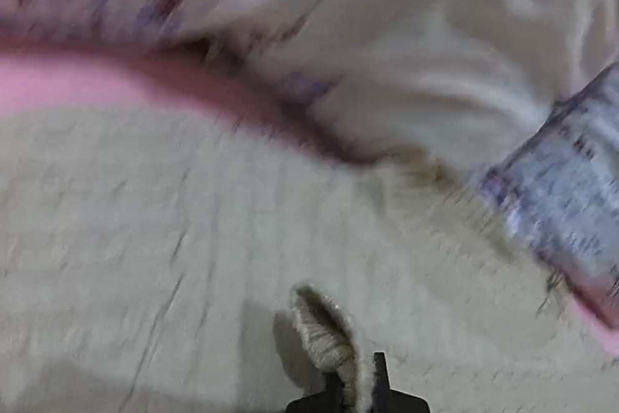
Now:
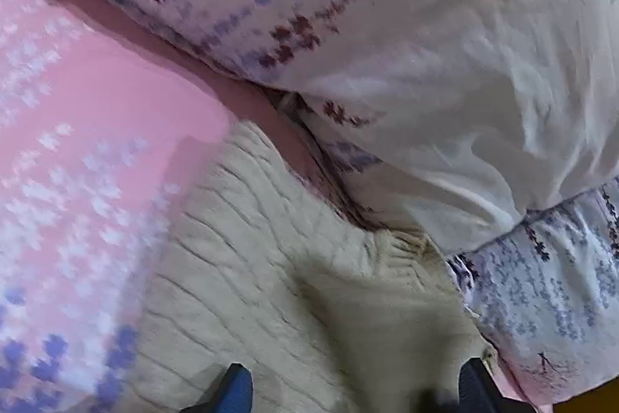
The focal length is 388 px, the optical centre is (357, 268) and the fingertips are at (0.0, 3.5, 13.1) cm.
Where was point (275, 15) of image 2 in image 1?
out of view
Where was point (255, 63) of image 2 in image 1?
[150, 21]
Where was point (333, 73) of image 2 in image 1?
out of view
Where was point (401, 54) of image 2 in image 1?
out of view
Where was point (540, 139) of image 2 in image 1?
out of view
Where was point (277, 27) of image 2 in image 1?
out of view
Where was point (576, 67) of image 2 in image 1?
out of view
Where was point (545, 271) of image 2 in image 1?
[595, 170]
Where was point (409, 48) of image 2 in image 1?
out of view
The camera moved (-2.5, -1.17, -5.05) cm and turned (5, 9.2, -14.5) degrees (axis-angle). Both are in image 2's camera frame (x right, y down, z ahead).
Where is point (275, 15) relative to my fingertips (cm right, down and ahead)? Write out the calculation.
Match in image 1: out of view, so can't triangulate
Depth by eye ≈ 13.4 cm
Right of the camera ≈ -3.4 cm
Down from the camera ≈ -10.6 cm
From the fingertips = (right, down, depth) - fingertips = (-3.4, -10.6, 13.4) - (0.0, 3.5, 13.1) = (-3.4, -14.1, 0.3) cm
Between the fingers? no
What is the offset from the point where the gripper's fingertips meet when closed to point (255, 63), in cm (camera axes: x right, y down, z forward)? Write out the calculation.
Match in image 1: (150, 21)
Lens distortion: too large to triangulate
Depth by eye ≈ 16.1 cm
Right of the camera ≈ -4.9 cm
Down from the camera ≈ -9.8 cm
From the fingertips = (right, down, depth) - fingertips = (-4.9, -9.8, 16.1) - (0.0, 3.5, 13.1) = (-4.9, -13.3, 3.0) cm
Between the fingers? no
